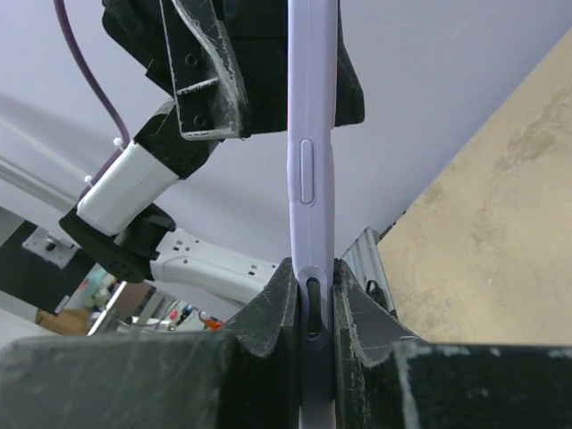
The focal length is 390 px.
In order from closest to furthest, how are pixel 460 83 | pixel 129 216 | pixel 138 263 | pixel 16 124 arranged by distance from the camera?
pixel 129 216 < pixel 138 263 < pixel 460 83 < pixel 16 124

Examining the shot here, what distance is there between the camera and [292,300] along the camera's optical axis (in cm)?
10.4

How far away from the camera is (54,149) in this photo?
2.934 ft

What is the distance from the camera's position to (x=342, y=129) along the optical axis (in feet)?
2.410

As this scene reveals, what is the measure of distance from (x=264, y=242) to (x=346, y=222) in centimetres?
18.3

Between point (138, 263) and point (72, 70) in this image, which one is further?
point (72, 70)

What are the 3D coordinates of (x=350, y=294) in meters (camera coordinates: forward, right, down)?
(0.108, 0.018, 0.022)

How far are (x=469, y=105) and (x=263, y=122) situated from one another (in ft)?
1.936

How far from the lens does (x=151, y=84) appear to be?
2.511 ft

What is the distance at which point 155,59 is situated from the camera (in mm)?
299

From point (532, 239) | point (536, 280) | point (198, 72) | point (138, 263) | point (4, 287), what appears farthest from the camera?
point (4, 287)

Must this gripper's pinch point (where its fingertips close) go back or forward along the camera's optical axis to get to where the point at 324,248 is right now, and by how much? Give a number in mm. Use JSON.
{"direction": "back", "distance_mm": 33}

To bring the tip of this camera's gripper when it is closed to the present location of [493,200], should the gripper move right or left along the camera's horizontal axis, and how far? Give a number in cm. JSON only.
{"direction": "right", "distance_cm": 27.1}

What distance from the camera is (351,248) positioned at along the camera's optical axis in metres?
0.826

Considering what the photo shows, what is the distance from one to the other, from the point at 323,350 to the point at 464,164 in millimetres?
593

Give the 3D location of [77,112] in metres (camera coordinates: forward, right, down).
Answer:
(0.831, -0.424, -0.209)

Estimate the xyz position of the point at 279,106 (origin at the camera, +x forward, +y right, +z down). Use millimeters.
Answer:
(223, -3, -61)

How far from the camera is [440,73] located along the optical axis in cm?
66.4

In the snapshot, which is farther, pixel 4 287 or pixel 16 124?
pixel 4 287

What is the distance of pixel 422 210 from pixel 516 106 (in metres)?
0.220

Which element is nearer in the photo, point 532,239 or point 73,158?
point 532,239

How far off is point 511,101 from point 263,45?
0.546 m

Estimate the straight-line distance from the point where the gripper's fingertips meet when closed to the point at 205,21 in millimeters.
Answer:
124

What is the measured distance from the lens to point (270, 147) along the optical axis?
74.7 cm

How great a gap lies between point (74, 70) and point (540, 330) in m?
0.873

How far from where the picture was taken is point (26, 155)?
916 mm

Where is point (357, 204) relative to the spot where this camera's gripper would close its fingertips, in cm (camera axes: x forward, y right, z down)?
(64.6, 13.8, -4.9)
